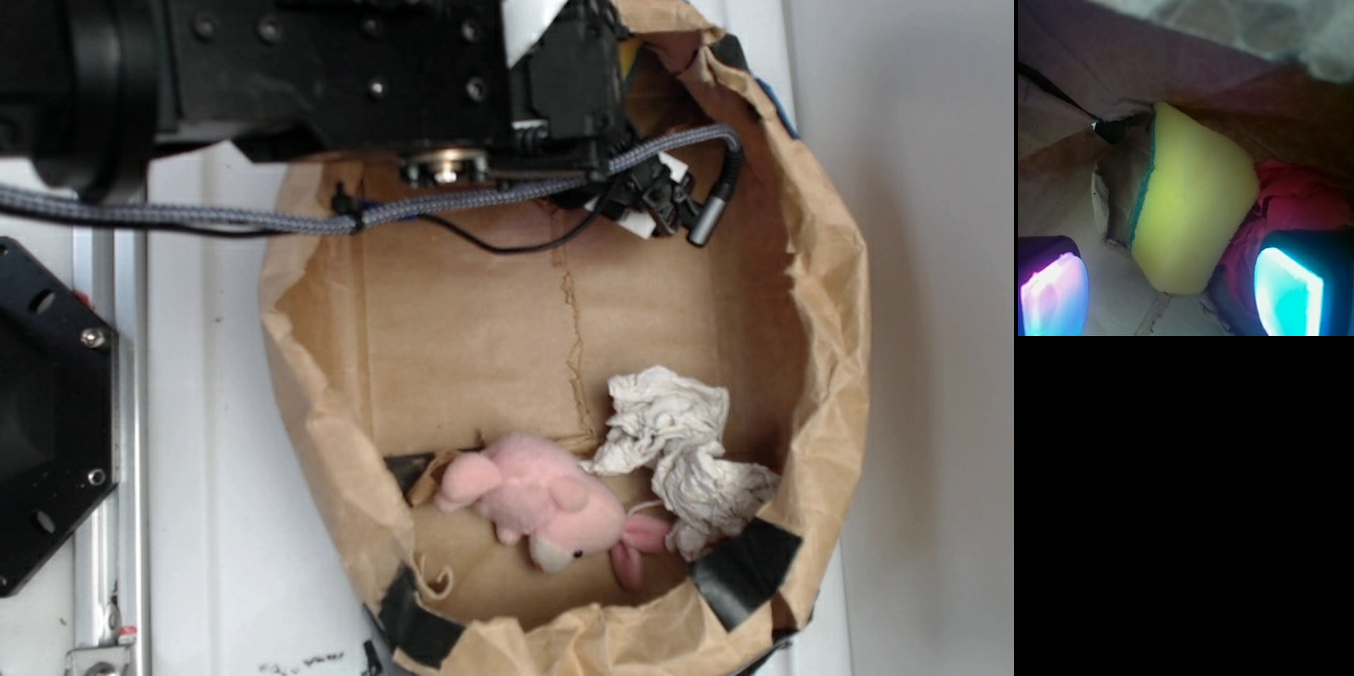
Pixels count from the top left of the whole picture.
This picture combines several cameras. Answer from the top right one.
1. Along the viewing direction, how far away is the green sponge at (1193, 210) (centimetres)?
7.4cm
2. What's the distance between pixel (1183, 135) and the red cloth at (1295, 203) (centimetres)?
4.1cm
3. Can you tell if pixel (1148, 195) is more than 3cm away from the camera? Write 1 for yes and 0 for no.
1
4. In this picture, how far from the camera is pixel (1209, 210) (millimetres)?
76mm
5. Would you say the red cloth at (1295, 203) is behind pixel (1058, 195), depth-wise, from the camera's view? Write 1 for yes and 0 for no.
0
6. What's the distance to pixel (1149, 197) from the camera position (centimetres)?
7.9cm
